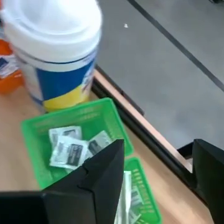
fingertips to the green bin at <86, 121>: 30.6 cm.
